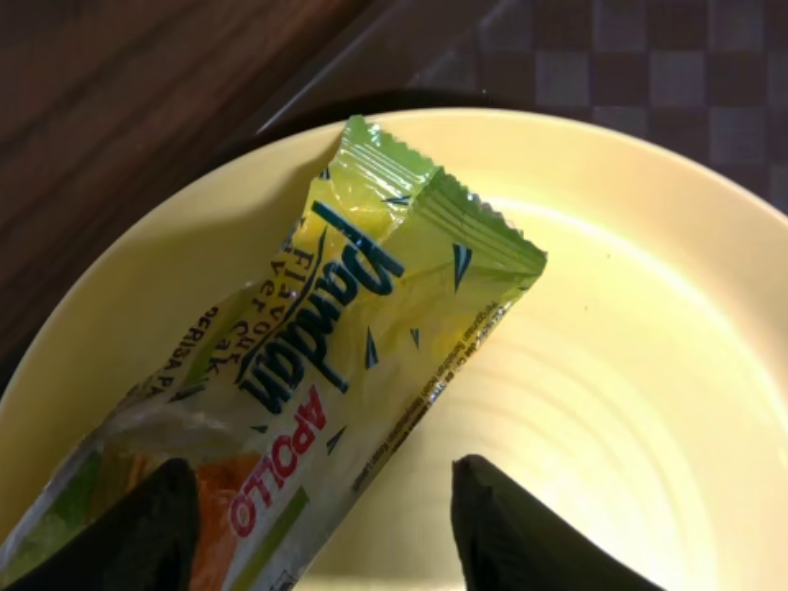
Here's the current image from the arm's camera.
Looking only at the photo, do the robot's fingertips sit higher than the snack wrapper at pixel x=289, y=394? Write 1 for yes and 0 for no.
0
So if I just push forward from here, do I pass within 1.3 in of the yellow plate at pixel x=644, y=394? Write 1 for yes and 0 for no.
0
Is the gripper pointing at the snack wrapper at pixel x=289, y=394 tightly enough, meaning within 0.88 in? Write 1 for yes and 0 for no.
1
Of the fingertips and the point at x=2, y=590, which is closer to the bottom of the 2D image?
the point at x=2, y=590
